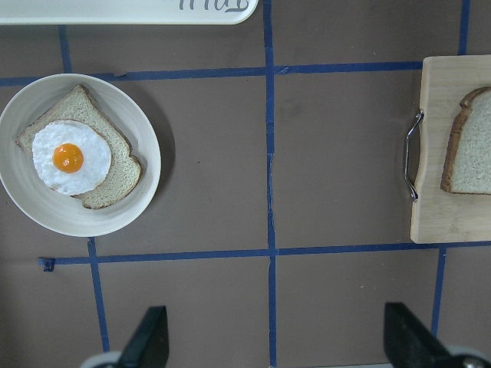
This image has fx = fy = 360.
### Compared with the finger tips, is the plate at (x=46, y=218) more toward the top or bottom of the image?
top

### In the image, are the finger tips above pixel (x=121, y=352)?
yes

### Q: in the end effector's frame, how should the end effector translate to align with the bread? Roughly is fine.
right 10 in, up 3 in

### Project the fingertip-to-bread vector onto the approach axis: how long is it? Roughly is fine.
11 in

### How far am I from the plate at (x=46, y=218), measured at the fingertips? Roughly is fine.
15 in

